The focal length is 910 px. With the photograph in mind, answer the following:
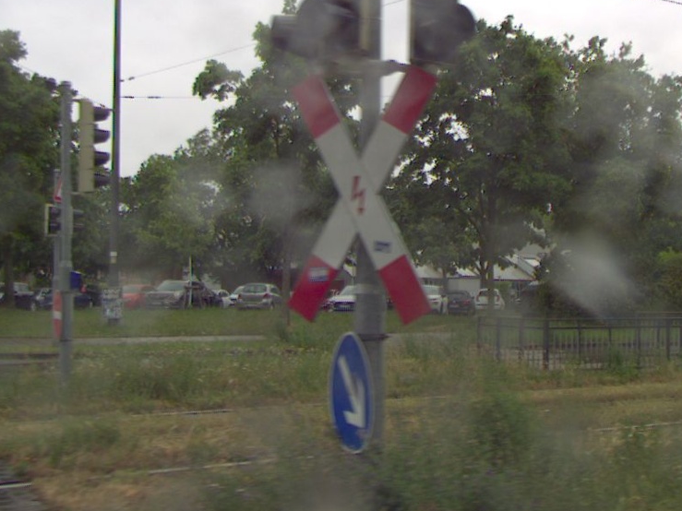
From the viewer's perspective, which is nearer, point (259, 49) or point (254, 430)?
point (259, 49)

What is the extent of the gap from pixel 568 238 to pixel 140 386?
2795cm

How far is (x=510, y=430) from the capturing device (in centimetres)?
509

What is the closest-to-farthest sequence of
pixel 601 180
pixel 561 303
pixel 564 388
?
pixel 564 388
pixel 601 180
pixel 561 303

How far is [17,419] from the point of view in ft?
29.3

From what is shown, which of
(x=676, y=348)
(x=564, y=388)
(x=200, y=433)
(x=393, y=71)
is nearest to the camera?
(x=393, y=71)

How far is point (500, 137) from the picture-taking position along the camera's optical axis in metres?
28.6

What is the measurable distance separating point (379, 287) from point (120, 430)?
393 centimetres

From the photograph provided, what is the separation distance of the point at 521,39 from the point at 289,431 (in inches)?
196

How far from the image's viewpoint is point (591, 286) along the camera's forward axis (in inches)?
1254

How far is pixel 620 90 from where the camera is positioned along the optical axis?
3175 centimetres

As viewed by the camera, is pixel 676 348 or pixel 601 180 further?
pixel 601 180

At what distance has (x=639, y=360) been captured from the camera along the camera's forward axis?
1533 cm

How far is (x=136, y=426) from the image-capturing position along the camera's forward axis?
8.62 metres

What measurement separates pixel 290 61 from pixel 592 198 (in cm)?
2570

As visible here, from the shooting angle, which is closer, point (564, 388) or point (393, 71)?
point (393, 71)

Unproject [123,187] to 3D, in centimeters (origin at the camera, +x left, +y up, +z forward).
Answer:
(1828, 547, 7658)

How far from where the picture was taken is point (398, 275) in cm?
445

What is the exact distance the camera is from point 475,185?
31524mm

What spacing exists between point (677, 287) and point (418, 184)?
10.9 m

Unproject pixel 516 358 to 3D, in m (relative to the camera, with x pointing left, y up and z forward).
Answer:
(-2.76, -1.57, 14.27)

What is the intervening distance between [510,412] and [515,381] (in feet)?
29.0

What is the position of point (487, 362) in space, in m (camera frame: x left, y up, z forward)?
(-2.21, -1.56, 13.68)
